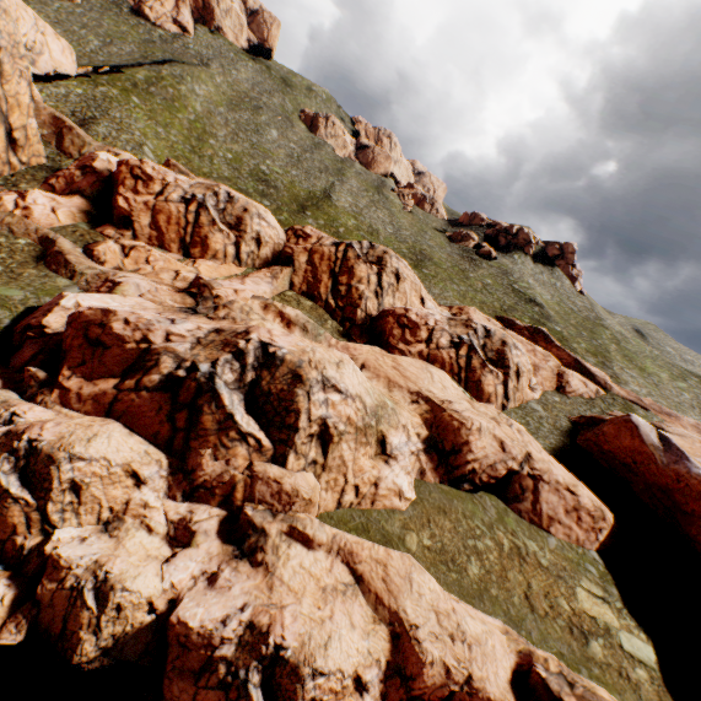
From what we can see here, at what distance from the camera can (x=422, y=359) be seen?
120 feet

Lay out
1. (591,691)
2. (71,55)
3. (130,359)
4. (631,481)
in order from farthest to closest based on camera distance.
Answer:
(71,55), (631,481), (130,359), (591,691)

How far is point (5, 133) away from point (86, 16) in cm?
6303

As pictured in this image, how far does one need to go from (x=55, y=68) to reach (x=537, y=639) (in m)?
82.0

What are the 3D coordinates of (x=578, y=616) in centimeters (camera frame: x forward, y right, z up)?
(2163, 1271, -1475)

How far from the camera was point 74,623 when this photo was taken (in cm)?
1414

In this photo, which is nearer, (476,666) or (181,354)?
(476,666)

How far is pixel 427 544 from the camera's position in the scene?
72.7 feet

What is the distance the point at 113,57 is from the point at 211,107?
20.7 metres

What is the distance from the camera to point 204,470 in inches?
733

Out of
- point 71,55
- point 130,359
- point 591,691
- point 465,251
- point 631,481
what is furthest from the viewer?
point 465,251

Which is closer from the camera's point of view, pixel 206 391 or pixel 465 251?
pixel 206 391

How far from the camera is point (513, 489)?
27360 mm

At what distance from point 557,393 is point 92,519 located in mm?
45079

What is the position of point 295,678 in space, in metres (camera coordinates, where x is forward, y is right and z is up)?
(13.50, -1.81, -10.93)

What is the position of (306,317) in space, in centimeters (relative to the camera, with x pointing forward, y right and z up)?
(3549, -390, 303)

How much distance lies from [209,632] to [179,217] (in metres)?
36.3

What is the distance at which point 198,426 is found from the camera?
62.6 feet

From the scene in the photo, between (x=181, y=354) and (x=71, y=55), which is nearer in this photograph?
(x=181, y=354)

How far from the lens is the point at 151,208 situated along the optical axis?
38.7 meters

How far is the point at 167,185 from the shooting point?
3998 cm

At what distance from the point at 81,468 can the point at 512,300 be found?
64.4 m

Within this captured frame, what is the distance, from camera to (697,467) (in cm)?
2839
